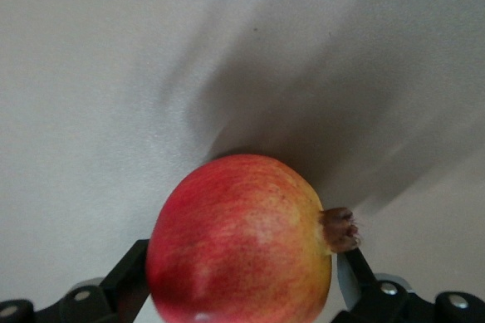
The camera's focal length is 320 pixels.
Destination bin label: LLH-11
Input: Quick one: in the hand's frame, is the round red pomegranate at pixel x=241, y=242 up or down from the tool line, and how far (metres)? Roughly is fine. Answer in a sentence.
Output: In the eye-in-hand camera, the up/down gap between the gripper's aim and the round red pomegranate at pixel x=241, y=242 is 0.03 metres up.
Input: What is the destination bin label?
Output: The destination bin label is LLH-11.
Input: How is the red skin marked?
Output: It is mottled with yellowish patches and fine speckles.
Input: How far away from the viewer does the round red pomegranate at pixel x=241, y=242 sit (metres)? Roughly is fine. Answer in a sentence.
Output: The range from the camera to the round red pomegranate at pixel x=241, y=242 is 0.11 metres.
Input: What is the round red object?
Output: It is a pomegranate.
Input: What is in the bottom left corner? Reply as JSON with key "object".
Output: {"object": "black gripper finger"}
